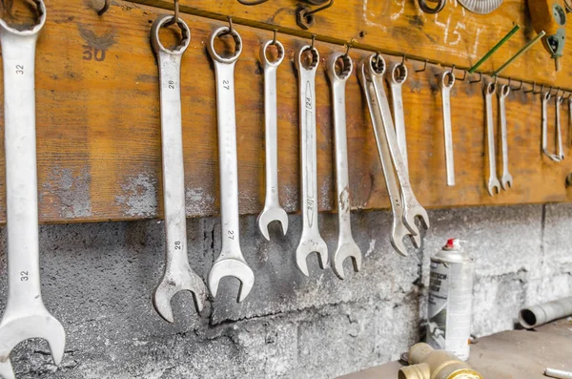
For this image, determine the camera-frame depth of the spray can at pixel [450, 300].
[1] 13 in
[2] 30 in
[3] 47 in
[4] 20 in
3

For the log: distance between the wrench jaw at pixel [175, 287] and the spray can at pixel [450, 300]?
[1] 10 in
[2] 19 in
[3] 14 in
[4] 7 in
2

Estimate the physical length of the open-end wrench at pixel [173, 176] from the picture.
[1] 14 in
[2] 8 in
1

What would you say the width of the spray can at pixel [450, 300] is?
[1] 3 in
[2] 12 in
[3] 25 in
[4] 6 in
1

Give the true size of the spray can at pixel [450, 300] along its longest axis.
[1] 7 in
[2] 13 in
1

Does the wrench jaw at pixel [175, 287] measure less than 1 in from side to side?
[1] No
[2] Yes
1

